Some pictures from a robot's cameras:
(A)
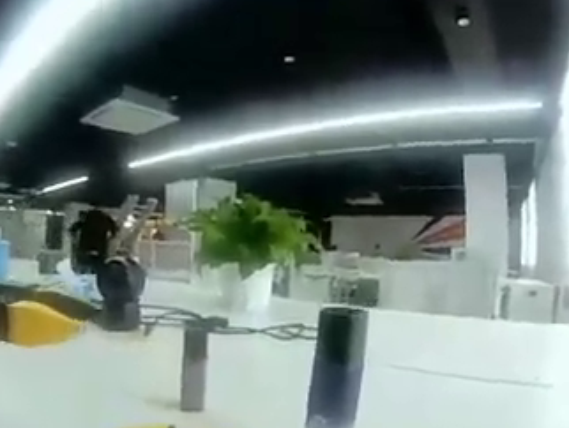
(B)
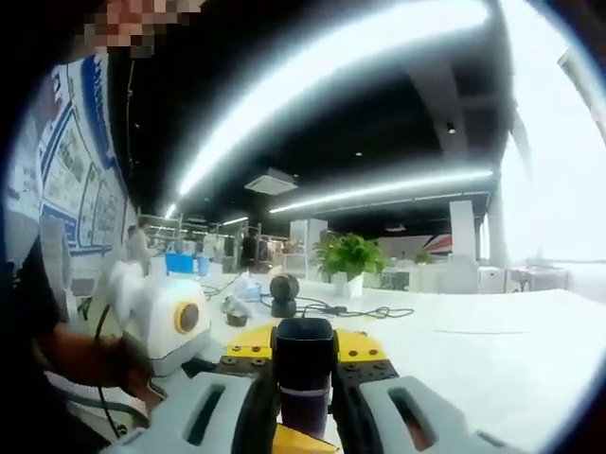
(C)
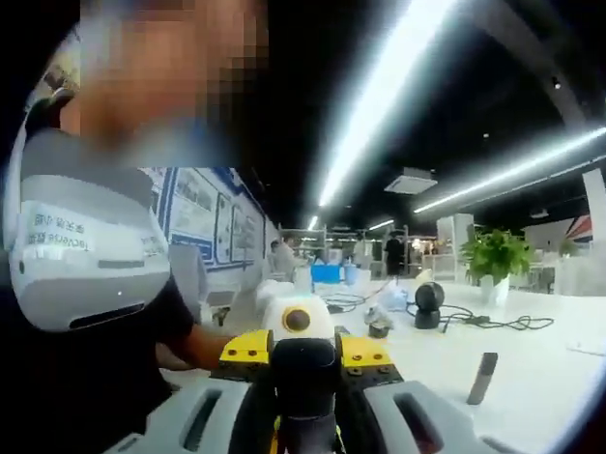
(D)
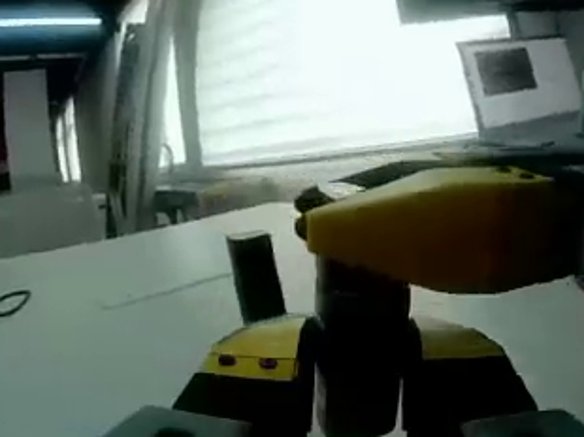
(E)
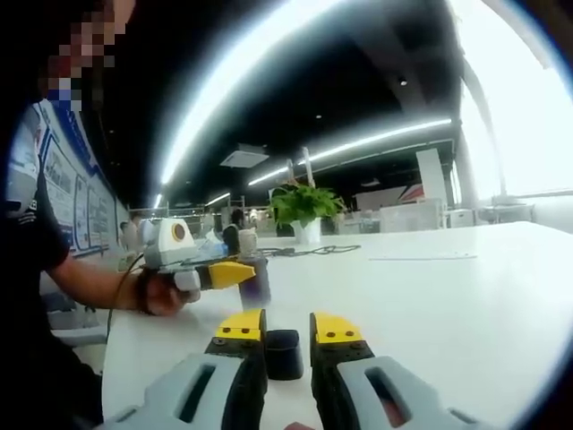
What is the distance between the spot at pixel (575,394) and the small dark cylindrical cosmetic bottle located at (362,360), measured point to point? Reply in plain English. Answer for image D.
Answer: That's roughly 19.3 cm.
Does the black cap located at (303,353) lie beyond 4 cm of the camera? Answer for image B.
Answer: yep
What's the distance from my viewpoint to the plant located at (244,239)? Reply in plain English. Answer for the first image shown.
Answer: 96.1 cm, roughly.
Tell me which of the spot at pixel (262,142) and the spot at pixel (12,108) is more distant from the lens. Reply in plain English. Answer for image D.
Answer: Probably the spot at pixel (12,108).
